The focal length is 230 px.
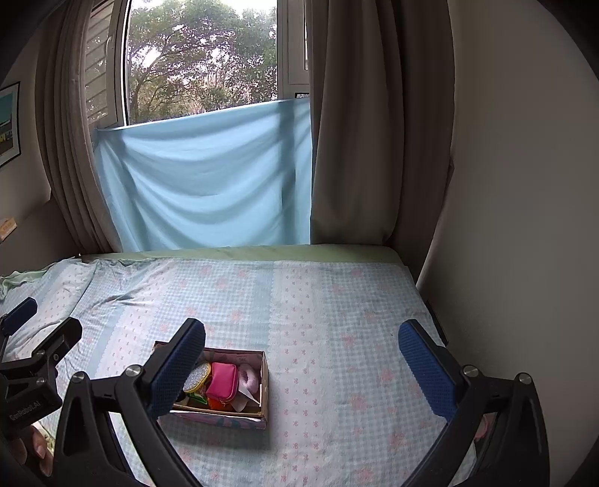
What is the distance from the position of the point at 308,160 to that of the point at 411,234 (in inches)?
23.02

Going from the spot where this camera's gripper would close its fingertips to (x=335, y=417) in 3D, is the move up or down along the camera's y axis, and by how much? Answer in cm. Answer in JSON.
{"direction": "down", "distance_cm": 35.9}

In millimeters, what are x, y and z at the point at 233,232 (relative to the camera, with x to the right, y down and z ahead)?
(-372, -135, 1235)

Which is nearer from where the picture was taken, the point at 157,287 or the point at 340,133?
the point at 340,133

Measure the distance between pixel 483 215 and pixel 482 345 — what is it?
445 millimetres

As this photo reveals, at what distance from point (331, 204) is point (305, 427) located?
0.80m

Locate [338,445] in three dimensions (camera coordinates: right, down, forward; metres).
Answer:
(0.090, 0.443, 0.399)

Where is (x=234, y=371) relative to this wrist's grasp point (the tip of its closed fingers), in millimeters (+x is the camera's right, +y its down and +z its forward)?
(-161, 242, 367)

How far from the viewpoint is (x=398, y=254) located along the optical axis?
1.02m

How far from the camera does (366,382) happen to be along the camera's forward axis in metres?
0.53

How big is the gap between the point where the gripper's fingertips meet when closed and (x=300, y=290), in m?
0.69

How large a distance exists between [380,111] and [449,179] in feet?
1.30

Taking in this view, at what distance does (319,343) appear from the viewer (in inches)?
25.26

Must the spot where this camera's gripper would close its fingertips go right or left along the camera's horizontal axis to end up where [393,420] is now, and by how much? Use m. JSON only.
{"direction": "right", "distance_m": 0.231}

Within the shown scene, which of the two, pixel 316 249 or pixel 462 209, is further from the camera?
pixel 316 249

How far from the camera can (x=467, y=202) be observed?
668mm

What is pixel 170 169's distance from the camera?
0.99m

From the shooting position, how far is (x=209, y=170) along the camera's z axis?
40.09 inches

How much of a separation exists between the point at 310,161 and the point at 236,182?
0.38 metres

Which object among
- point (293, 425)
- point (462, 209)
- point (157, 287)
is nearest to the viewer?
point (293, 425)

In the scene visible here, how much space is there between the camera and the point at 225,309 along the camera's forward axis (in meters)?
0.74

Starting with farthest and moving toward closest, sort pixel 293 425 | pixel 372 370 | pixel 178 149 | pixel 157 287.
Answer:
pixel 178 149 → pixel 157 287 → pixel 372 370 → pixel 293 425

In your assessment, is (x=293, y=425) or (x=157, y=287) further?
(x=157, y=287)

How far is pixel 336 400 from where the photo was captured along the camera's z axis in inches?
19.66

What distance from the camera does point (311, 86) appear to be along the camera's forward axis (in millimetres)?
669

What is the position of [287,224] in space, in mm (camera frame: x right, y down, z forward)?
(-69, -170, 1226)

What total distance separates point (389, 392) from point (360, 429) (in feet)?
0.43
